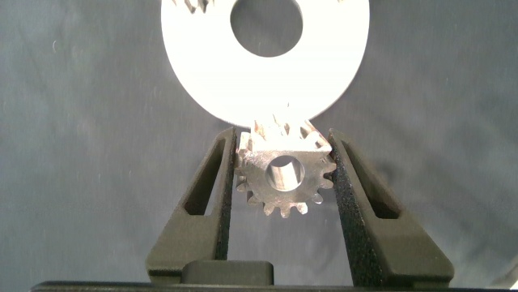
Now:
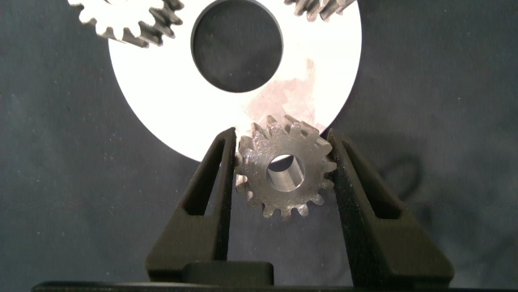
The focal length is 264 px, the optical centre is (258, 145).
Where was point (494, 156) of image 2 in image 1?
[474, 134]
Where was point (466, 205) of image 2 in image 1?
[450, 176]
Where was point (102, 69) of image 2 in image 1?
[152, 29]
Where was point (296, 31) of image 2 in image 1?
[316, 11]
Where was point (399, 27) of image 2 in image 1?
[399, 17]
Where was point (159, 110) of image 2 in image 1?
[196, 68]
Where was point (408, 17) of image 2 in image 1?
[407, 9]
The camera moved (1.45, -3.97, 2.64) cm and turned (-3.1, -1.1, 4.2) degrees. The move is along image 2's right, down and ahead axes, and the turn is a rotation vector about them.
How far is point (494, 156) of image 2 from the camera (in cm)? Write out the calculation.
Match in image 1: (474, 134)
Lens distortion: small
Without the rotation = (474, 134) rotated by (3.1, 1.1, -4.2) degrees = (482, 103)
Shift in y = 103 − 156 = -53 px
Pixels from centre = 103 − 145 = -42 px
Depth = (focal length × move down − pixels from centre × move ahead) / shift = (264 × (-3.97) − (-42) × 2.64) / (-53) = (-1048.08 − (-110.88)) / (-53) = -937.2 / (-53) = 17.7 cm
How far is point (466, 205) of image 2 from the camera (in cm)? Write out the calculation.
Match in image 1: (450, 176)
Lens distortion: small
Without the rotation = (450, 176) rotated by (3.1, 1.1, -4.2) degrees = (458, 147)
Shift in y = 147 − 205 = -58 px
Pixels from centre = 147 − 145 = 2 px
Depth = (focal length × move down − pixels from centre × move ahead) / shift = (264 × (-3.97) − 2 × 2.64) / (-58) = (-1048.08 − 5.28) / (-58) = -1053.36 / (-58) = 18.2 cm
